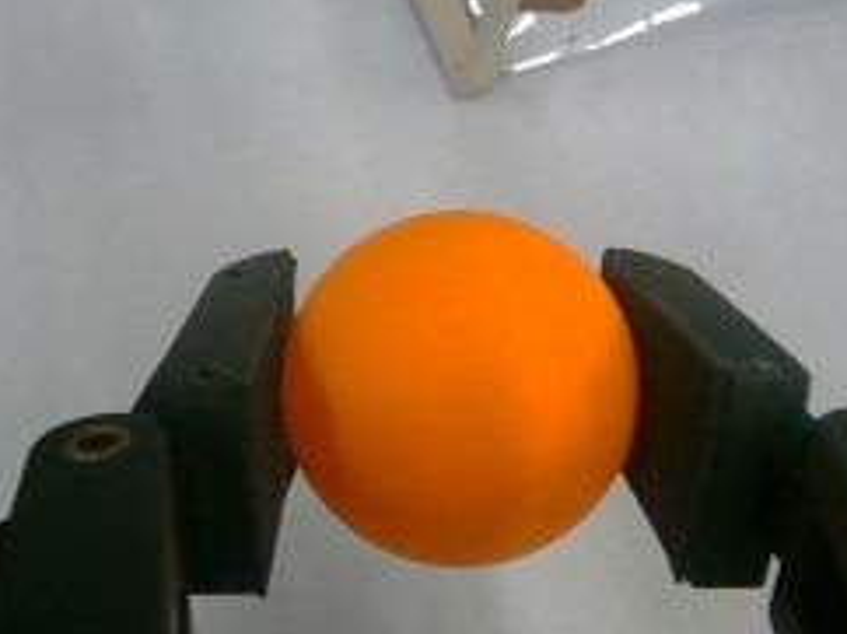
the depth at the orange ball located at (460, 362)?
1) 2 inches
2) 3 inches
2) 3 inches
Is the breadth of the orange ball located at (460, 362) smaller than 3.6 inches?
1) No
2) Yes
2) Yes
